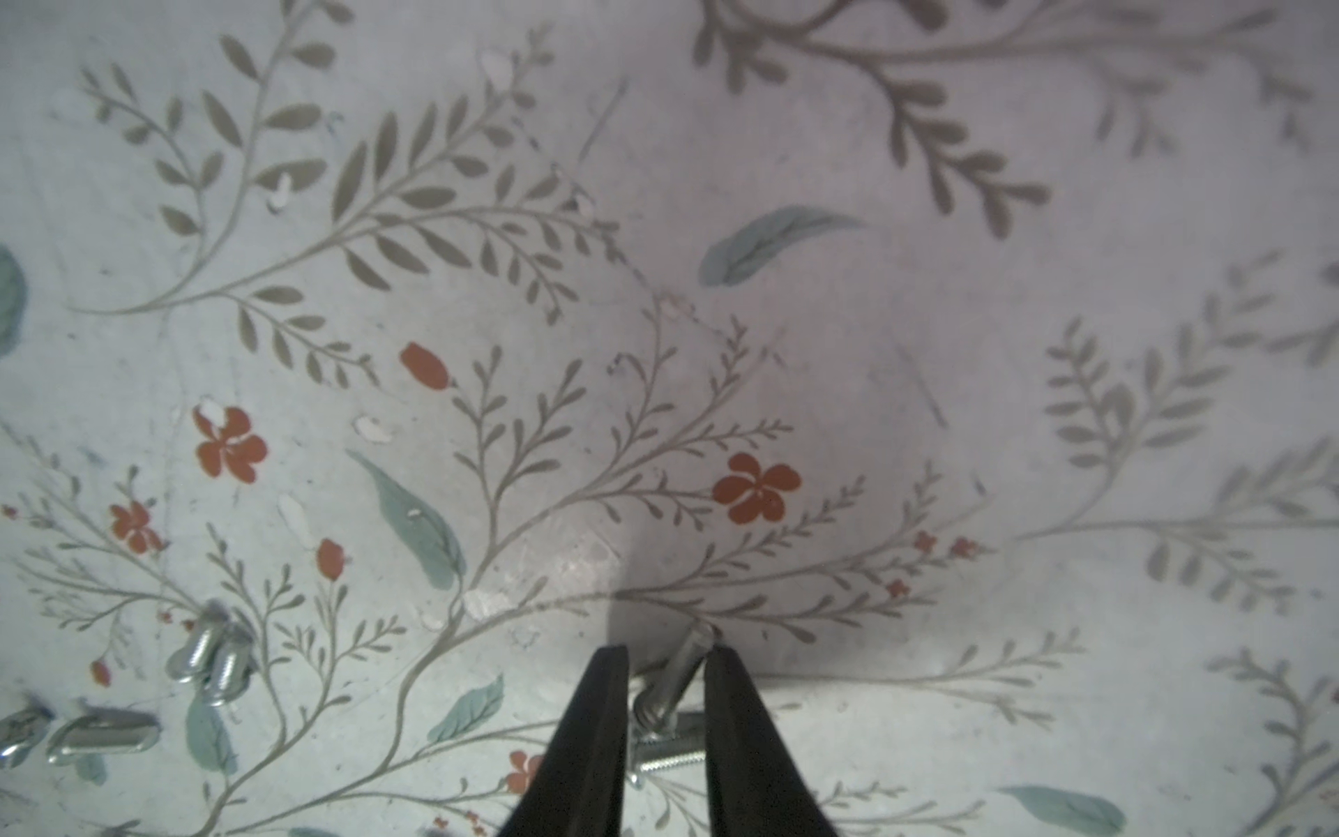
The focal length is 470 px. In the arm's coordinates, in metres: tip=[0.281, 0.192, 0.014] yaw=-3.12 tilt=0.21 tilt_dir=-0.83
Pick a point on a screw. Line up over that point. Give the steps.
Screw: at (657, 702)
Where the gripper would land: (668, 664)
Gap right in the picture ≈ -0.002 m
Gap up in the picture ≈ -0.008 m
Picture right, in the arm's axes = (cos(yaw), sin(yaw)) = (cos(-3.12), sin(-3.12)) = (-1.000, -0.022)
Picture up, in the arm's axes = (-sin(yaw), cos(yaw)) = (0.022, -1.000)
Move = gap right × picture right + gap up × picture up = -0.002 × (-1.000, -0.022) + (-0.008) × (0.022, -1.000) = (0.002, 0.008) m
New position = tip + move = (0.281, 0.192) + (0.002, 0.008) = (0.283, 0.200) m
Length of the move = √(0.002² + 0.008²) = 0.008 m
Lined up before moving (within 0.02 m)? 0.008 < 0.02, so yes
